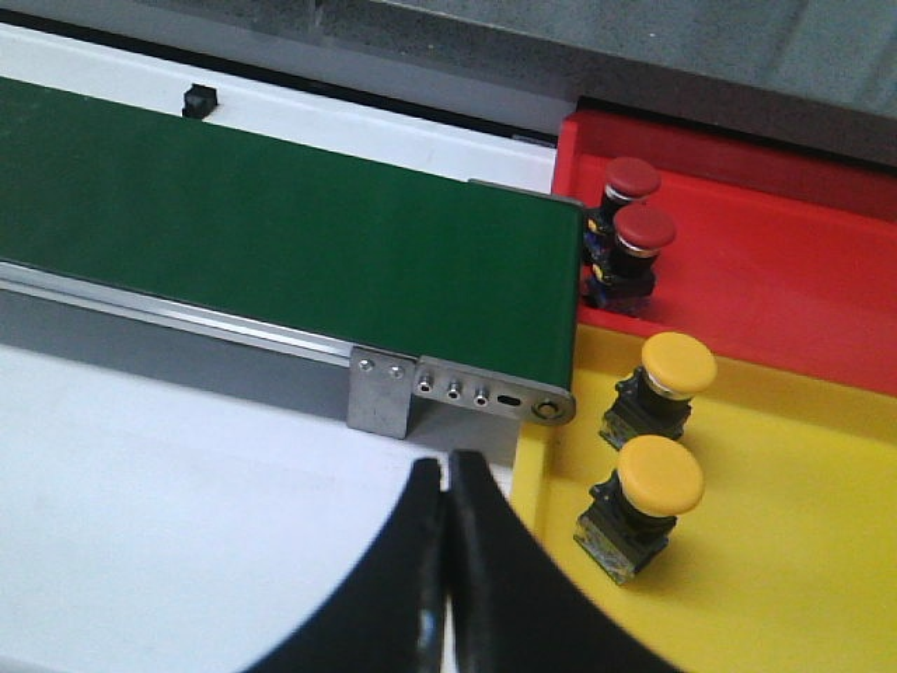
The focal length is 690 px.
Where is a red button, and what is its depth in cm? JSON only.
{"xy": [634, 178], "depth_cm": 45.4}
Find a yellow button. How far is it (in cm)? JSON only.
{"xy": [662, 477], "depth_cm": 30.0}
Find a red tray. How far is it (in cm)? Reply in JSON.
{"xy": [782, 281], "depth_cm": 51.8}
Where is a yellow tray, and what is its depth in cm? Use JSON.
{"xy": [774, 578], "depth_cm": 35.7}
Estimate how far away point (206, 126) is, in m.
0.441
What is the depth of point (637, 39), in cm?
55.0
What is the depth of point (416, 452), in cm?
38.4
